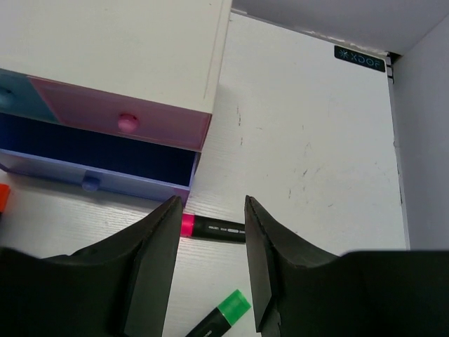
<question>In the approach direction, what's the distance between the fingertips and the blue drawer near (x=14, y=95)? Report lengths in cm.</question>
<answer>12.9 cm</answer>
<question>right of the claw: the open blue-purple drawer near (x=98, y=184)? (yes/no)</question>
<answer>no</answer>
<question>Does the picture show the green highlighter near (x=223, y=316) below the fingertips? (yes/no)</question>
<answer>yes</answer>
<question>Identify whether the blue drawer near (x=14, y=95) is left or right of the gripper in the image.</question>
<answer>left</answer>
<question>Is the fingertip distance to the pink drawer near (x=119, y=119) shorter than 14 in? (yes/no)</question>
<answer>yes</answer>
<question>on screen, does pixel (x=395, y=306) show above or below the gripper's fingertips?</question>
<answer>below</answer>
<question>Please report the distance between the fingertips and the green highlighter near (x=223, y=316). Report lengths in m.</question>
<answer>0.217 m</answer>
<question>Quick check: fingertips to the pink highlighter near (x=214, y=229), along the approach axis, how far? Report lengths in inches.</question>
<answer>3.2 in</answer>
